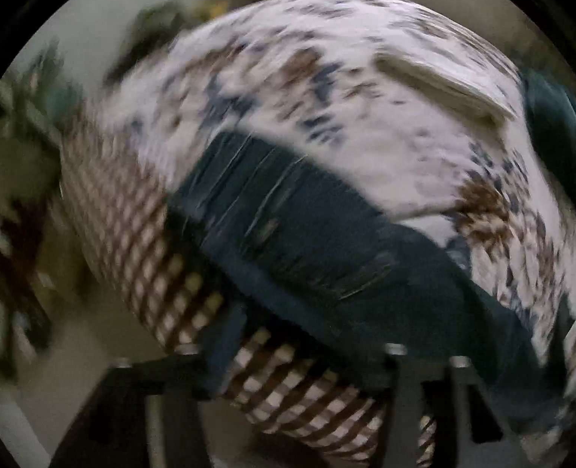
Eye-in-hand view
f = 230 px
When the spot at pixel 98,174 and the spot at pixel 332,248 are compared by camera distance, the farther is the spot at pixel 98,174.
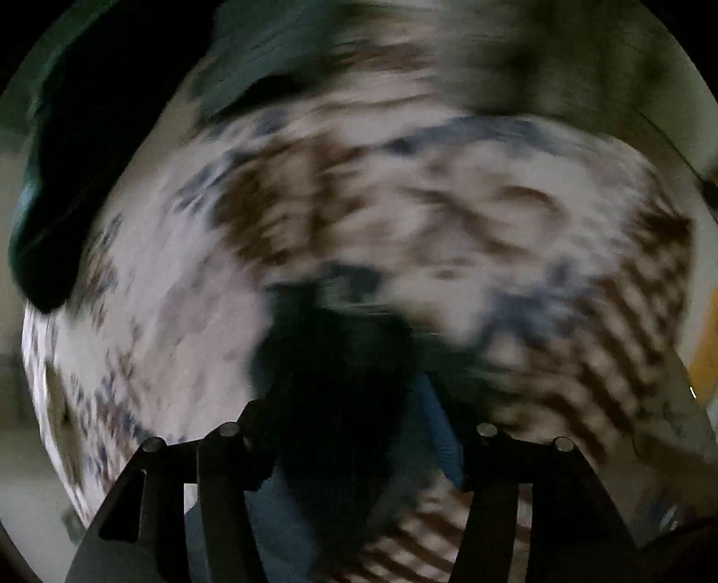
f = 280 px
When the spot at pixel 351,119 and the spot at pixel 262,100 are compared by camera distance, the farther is the spot at pixel 262,100.
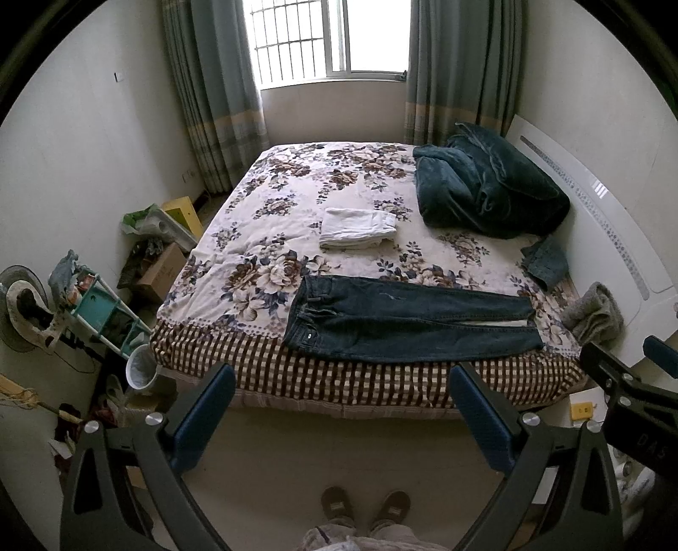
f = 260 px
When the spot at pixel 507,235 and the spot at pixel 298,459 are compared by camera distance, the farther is the spot at pixel 507,235.
